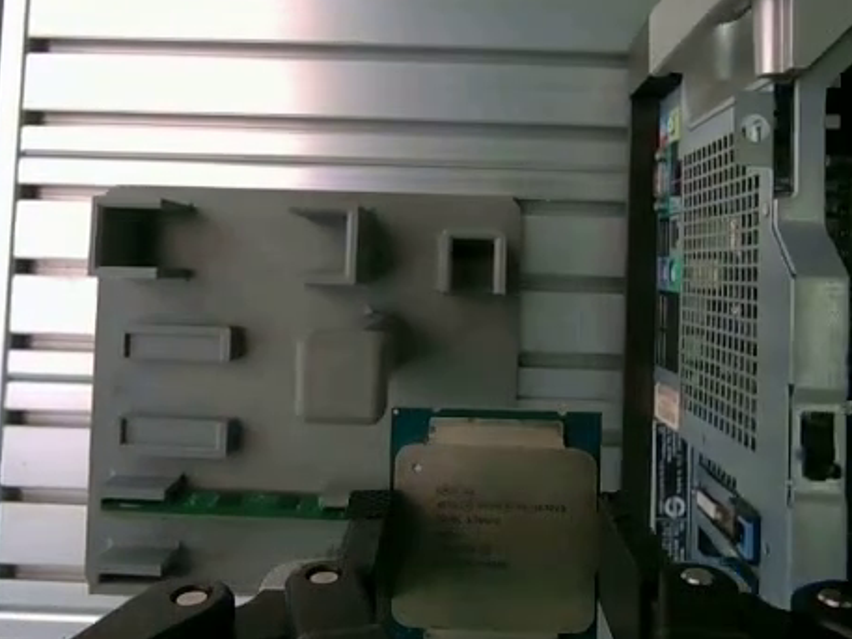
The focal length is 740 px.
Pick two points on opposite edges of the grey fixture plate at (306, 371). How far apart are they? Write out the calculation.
True size ≈ 21.5 cm
Opposite edges: (96, 388), (514, 396)
Size in pixels = √((514 - 96)² + (396 - 388)²) = 418 px
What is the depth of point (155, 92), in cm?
39.6
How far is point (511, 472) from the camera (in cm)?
15.3
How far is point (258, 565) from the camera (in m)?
0.374
